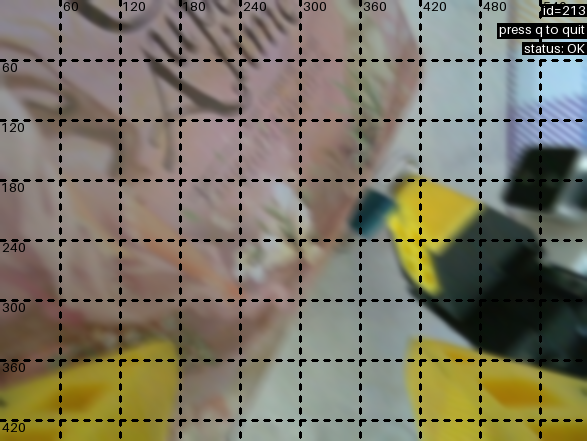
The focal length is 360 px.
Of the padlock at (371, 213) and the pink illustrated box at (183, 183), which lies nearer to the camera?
The pink illustrated box sits closer.
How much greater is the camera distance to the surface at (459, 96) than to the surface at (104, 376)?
Close to 33.4cm.
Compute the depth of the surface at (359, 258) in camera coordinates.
I'd estimate 29.2cm.
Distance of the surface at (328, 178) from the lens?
I'd estimate 13.5cm.
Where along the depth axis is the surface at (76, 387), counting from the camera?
Around 7.0cm.
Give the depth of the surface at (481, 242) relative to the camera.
Looks like 17.8cm.
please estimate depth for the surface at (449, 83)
38.8cm, roughly.
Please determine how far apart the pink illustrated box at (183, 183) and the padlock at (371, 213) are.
They're about 12.2cm apart.
